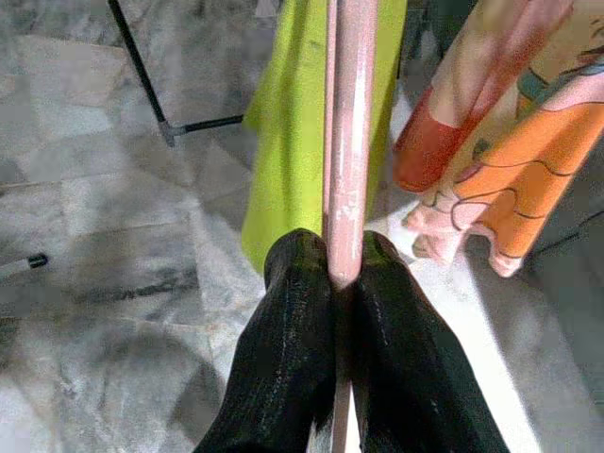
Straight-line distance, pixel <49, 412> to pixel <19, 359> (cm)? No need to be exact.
13

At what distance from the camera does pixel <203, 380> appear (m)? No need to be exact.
0.71

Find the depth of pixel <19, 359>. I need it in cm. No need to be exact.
74

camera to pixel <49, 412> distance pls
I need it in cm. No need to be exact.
71

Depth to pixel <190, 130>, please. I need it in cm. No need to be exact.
88

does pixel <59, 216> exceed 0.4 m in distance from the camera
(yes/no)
Yes

